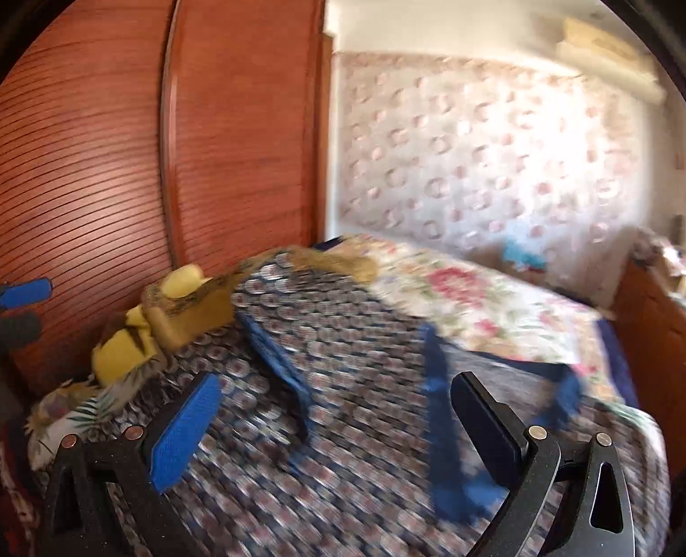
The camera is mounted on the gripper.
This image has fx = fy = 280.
**In terms of distance to the camera, which is greater: the point at (x=311, y=337) or the point at (x=438, y=173)?**
point at (x=438, y=173)

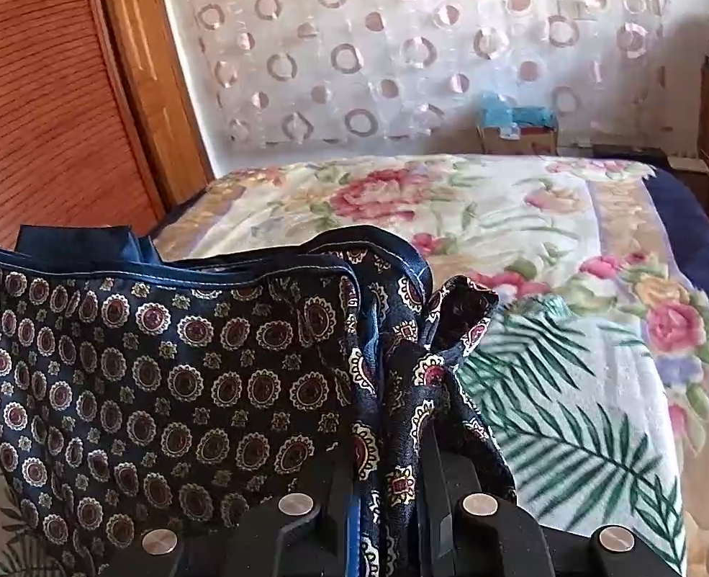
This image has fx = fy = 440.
**In terms of distance to the camera, which is greater: the point at (x=16, y=206) or the point at (x=293, y=86)?**
point at (x=293, y=86)

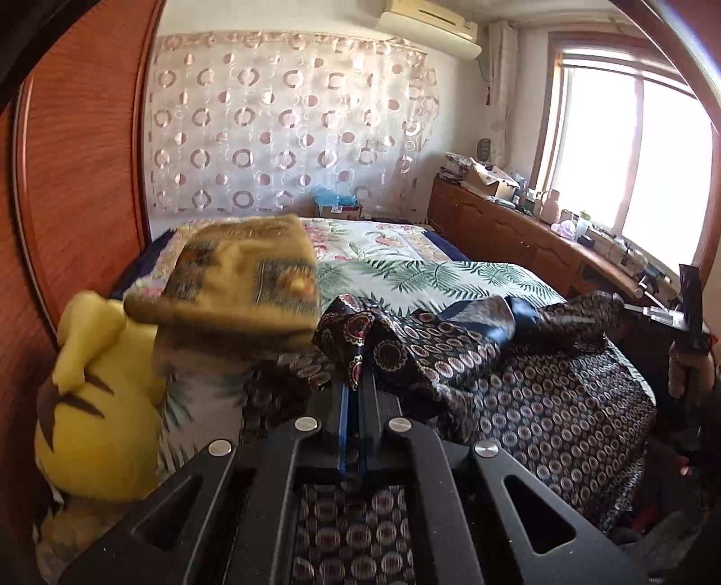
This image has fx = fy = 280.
**In terms of distance to the camera, which is greater: the point at (x=563, y=226) or the point at (x=246, y=143)?**
point at (x=246, y=143)

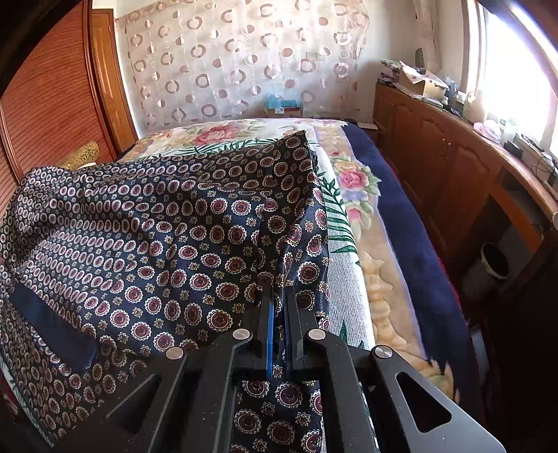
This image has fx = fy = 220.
**In terms of distance to the camera, which is greater: the point at (x=147, y=137) or the point at (x=360, y=81)?**
point at (x=360, y=81)

